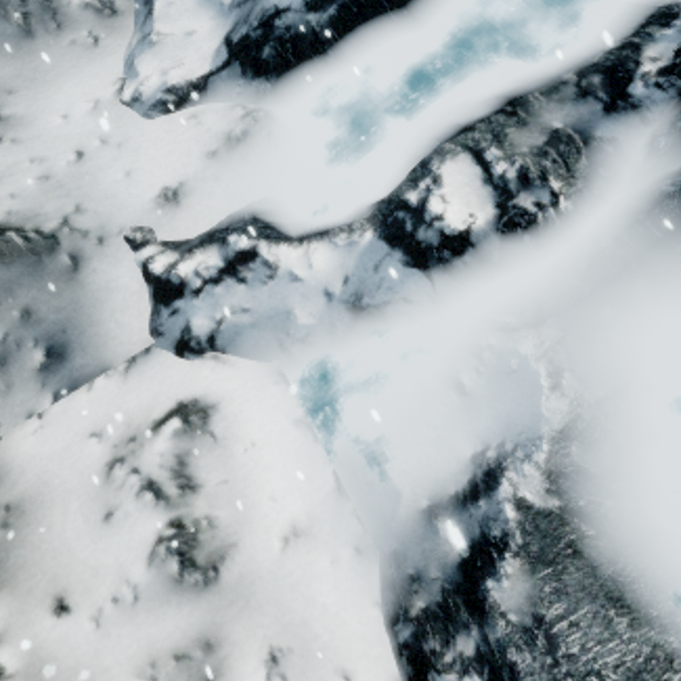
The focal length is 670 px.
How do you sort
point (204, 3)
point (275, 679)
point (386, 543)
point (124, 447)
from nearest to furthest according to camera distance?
point (275, 679), point (386, 543), point (124, 447), point (204, 3)

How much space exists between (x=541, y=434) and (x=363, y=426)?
1.24 metres

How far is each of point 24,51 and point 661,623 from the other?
26.7 ft

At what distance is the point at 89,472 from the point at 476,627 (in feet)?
9.46

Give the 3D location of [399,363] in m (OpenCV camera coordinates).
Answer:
(0.41, 0.13, 5.05)

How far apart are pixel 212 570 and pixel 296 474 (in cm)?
82

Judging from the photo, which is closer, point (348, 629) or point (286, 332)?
point (348, 629)

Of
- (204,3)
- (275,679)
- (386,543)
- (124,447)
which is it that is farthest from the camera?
(204,3)

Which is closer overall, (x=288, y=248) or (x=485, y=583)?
(x=485, y=583)

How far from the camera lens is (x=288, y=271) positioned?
524cm

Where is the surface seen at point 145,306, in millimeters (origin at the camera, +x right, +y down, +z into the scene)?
(-1719, -316, 5760)

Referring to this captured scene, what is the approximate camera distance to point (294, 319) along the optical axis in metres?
5.21

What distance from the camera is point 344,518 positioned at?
4.66 m

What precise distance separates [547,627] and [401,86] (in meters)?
4.36

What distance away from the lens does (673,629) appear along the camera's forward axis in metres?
3.80

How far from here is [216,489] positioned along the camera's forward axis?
188 inches

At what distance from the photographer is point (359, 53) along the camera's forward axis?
236 inches

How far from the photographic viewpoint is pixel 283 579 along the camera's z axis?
14.7 feet

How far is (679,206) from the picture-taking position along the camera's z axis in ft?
14.3

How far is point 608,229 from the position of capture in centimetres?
462

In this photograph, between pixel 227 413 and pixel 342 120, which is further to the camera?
pixel 342 120

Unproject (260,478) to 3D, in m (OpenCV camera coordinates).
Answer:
(-0.58, 0.92, 4.82)

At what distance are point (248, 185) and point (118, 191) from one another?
1.34 m
